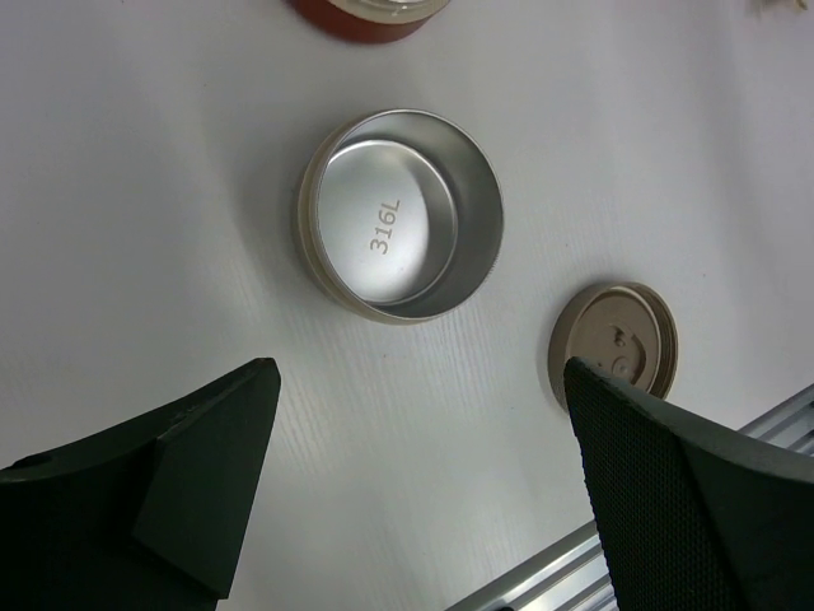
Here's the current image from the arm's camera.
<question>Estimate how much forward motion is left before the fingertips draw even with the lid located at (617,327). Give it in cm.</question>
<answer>about 15.5 centimeters</answer>
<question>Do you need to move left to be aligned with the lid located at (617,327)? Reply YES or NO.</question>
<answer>NO</answer>
